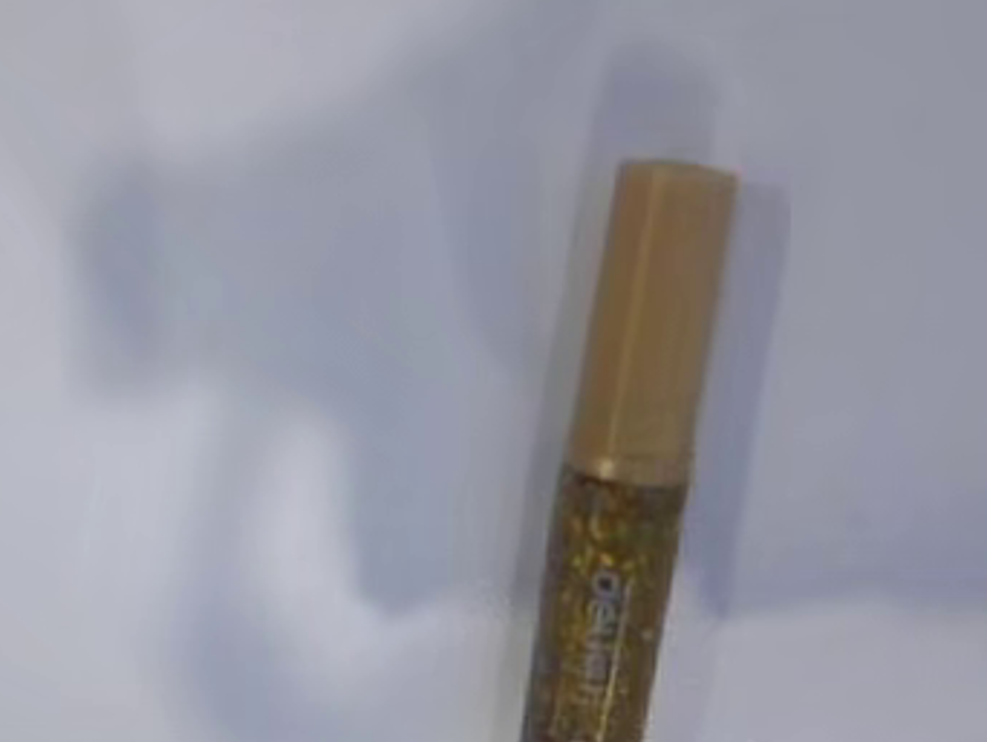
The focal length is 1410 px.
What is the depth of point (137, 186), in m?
0.16
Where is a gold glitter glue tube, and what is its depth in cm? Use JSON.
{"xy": [624, 472], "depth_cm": 15.1}
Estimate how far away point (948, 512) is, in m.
0.16
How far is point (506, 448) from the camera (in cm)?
16.4
